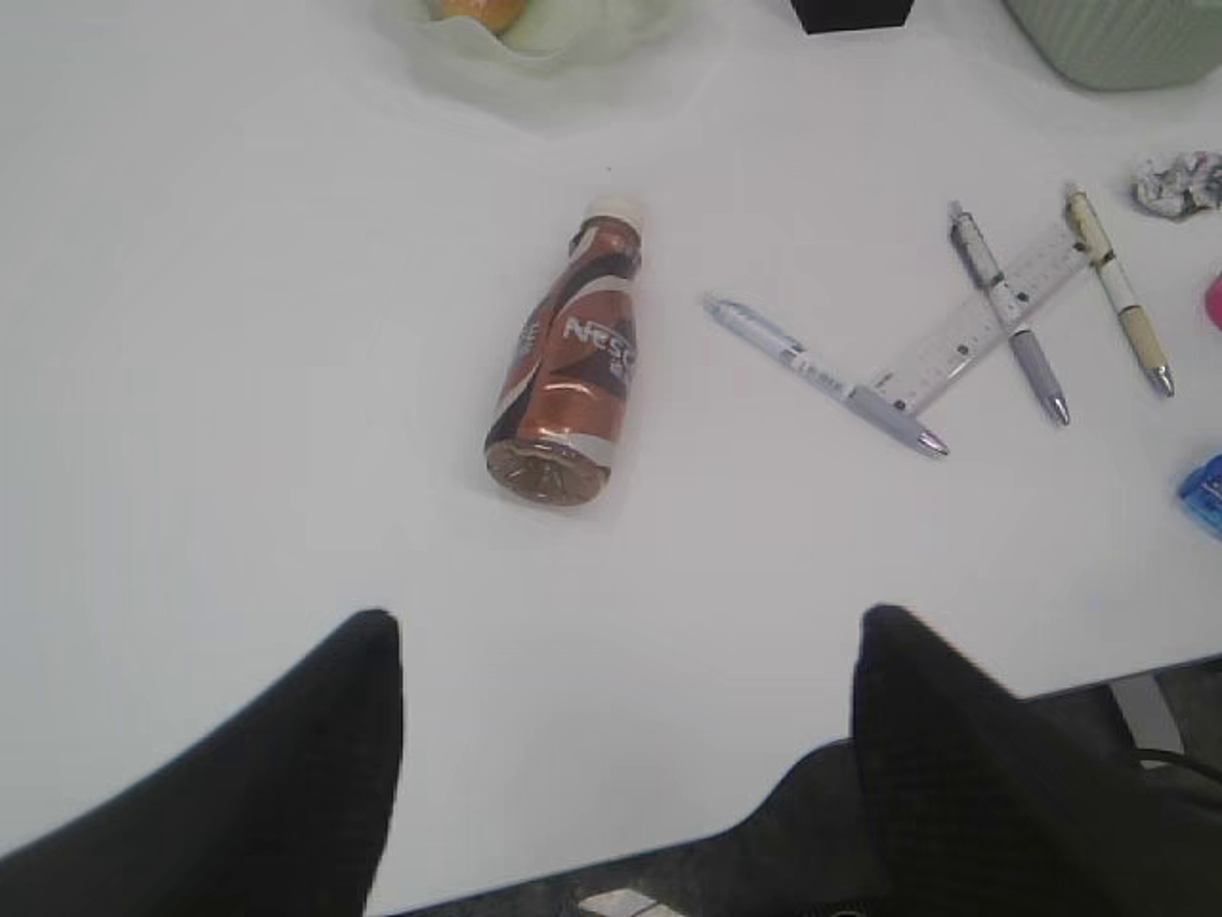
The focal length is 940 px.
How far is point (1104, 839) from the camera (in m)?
0.070
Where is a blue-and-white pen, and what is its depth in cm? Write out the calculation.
Pixel: (736, 316)
Endpoints: (706, 296), (945, 455)
Size in the image = √((945 - 706)² + (455 - 296)²) = 287 px
True size ≈ 14.8 cm
Distance = focal length × true size / size in the image = 940 × 14.8 / 287 = 48.5 cm
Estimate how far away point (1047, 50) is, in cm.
62.2
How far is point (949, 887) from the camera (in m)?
0.091
